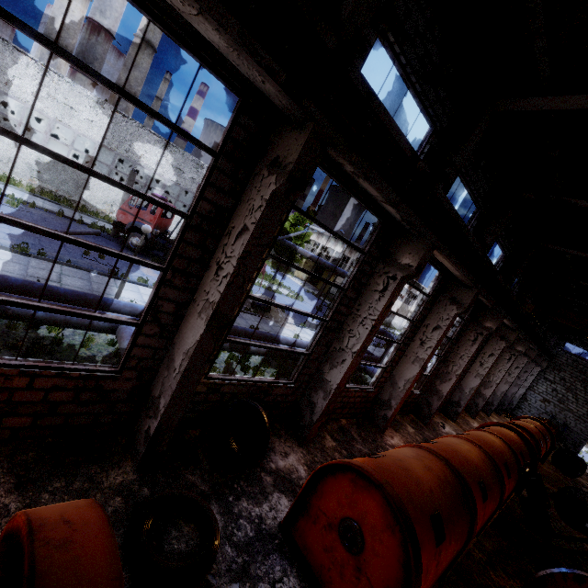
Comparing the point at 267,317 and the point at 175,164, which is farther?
the point at 175,164

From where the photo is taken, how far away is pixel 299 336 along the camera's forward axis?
19.8 metres

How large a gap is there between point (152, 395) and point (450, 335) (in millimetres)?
13363

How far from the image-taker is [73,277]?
38.7ft

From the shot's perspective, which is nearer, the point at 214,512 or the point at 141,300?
the point at 214,512

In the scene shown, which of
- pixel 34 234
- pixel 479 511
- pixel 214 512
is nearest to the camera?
pixel 214 512

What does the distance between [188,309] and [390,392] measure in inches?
359

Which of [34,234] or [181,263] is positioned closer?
[181,263]

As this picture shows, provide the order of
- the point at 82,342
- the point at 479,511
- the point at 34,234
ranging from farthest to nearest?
1. the point at 34,234
2. the point at 82,342
3. the point at 479,511

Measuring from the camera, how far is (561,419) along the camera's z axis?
27328 mm

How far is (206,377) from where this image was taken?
20.9 ft

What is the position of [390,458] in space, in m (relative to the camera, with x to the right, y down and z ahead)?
(1.88, 3.20, 5.71)

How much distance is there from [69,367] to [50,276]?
8547 mm

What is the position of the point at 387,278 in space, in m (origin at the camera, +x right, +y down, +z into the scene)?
(2.48, -0.40, 7.82)

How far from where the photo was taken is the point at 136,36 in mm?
34938

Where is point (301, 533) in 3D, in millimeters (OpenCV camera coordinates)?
(142, 4353, 5348)

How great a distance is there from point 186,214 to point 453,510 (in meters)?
7.07

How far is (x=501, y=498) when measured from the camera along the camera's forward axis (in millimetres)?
8008

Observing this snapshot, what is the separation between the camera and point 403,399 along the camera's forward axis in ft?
37.2

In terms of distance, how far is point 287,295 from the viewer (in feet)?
106

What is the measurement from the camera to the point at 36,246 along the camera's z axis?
12742 millimetres

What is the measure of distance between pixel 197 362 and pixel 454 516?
5.42 metres

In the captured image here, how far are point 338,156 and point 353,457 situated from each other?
27.8 feet
